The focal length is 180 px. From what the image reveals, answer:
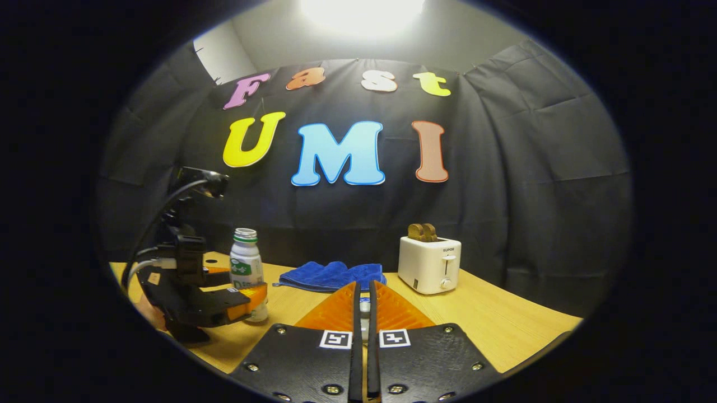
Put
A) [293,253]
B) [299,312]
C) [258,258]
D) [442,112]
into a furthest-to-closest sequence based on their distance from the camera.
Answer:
[442,112]
[293,253]
[299,312]
[258,258]

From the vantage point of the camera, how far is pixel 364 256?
2.147 feet

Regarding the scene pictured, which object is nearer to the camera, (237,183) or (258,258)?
(258,258)

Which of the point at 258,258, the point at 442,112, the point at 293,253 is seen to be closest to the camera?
the point at 258,258

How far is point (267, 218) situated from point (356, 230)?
0.366 m

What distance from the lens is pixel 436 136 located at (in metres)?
0.705

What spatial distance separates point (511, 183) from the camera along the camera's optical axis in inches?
19.96

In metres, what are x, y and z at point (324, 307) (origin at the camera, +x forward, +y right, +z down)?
(0.093, -0.022, 0.071)

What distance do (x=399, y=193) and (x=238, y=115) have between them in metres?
0.977

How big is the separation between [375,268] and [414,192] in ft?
1.175

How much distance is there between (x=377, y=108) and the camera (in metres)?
0.737

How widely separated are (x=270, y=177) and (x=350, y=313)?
722 millimetres

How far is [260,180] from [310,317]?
0.734 metres

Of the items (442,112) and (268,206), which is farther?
(442,112)

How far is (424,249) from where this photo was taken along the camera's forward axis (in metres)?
0.414

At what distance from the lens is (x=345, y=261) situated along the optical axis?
0.654 metres

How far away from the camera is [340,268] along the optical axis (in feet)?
1.835

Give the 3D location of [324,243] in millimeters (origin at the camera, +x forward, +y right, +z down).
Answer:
(658, -132, 164)

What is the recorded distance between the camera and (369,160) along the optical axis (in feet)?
2.236

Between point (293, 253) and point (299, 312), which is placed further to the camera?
point (293, 253)

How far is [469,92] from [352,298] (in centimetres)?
122.8

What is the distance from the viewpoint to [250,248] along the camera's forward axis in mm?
232

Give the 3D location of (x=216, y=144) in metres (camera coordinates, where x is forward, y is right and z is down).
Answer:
(0.667, -0.759, -0.372)
